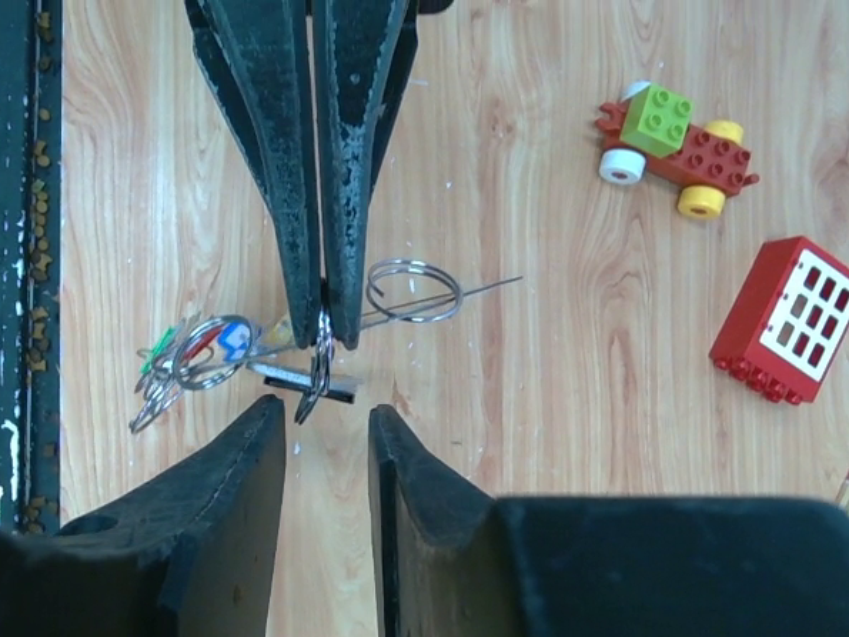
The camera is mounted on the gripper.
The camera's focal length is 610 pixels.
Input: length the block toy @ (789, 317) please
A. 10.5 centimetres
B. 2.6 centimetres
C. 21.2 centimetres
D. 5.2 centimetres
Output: A
